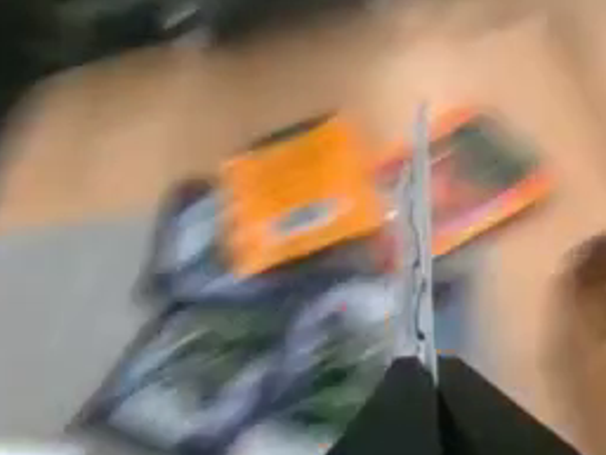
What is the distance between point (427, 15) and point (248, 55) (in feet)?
0.31

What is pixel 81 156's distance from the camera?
0.39 metres

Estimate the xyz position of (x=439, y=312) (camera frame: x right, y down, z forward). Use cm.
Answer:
(5.2, 3.2, 28.8)

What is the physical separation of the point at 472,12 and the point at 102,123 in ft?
0.64

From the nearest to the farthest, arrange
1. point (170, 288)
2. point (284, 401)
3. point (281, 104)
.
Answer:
point (284, 401) → point (170, 288) → point (281, 104)

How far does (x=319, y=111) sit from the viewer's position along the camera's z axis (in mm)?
369

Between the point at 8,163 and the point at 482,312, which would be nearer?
the point at 482,312

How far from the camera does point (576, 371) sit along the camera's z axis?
26.2cm

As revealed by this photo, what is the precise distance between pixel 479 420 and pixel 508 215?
235mm

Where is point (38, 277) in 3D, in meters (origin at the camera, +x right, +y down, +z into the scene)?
(-0.117, 0.023, 0.348)

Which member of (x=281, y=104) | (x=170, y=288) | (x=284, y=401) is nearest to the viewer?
(x=284, y=401)

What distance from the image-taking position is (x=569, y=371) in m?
0.26

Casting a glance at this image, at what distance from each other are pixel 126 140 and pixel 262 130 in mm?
71

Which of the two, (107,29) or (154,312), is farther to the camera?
(107,29)

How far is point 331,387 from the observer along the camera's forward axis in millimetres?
278

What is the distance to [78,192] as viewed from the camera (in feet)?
1.23

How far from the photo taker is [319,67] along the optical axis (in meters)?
0.39

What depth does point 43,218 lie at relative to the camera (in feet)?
1.22

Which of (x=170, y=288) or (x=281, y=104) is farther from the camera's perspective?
(x=281, y=104)

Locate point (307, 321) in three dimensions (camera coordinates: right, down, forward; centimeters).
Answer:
(0.2, 3.7, 29.7)

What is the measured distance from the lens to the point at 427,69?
37.0 cm

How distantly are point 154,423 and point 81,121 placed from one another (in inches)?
7.20

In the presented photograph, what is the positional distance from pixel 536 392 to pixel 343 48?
20.7 cm
